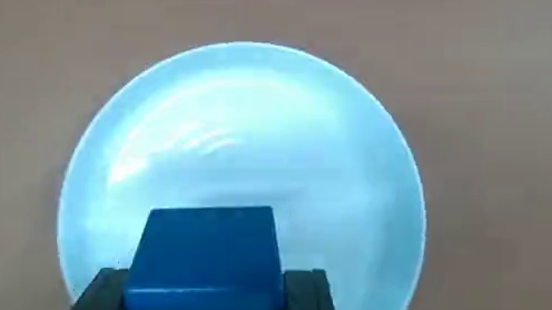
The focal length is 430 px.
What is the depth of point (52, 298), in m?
0.228
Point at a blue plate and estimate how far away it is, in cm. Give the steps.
Position in the image: (236, 122)
Endpoints: (71, 160), (423, 201)
Apparent span = √((423 − 71)² + (201 − 160)²) = 354 px
True span ≈ 18.2 cm
Distance from the camera = focal length × true span / apparent span = 430 × 18.2 / 354 = 22.1 cm
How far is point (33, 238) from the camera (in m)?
0.228
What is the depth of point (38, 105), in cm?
23.0
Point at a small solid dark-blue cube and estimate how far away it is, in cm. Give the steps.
Position in the image: (204, 287)
Endpoints: (125, 299), (283, 299)
Apparent span = 283 − 125 = 158 px
True span ≈ 4.4 cm
Distance from the camera = focal length × true span / apparent span = 430 × 4.4 / 158 = 12.0 cm
